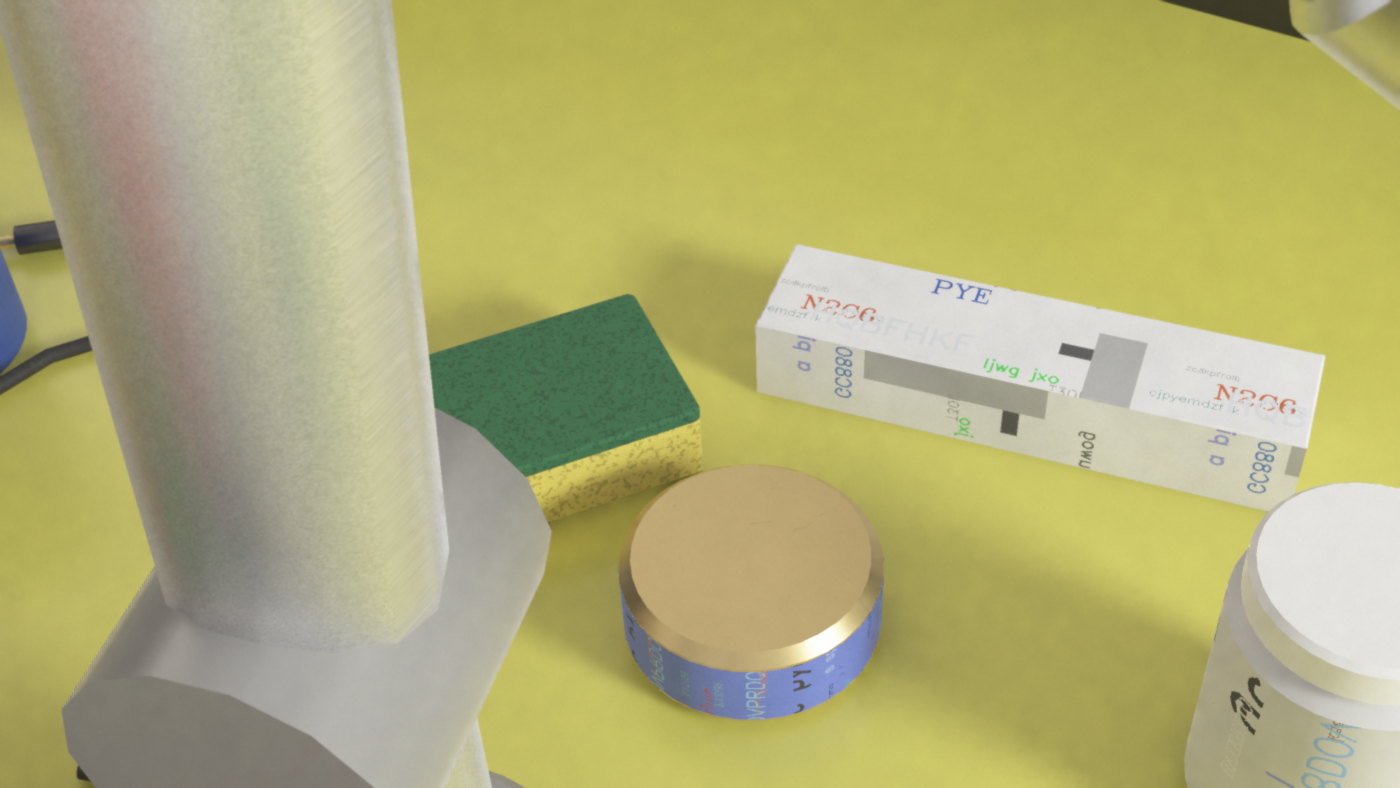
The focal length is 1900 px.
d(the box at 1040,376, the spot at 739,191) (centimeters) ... 18.4
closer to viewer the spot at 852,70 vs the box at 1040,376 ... box at 1040,376
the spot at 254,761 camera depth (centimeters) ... 38.9
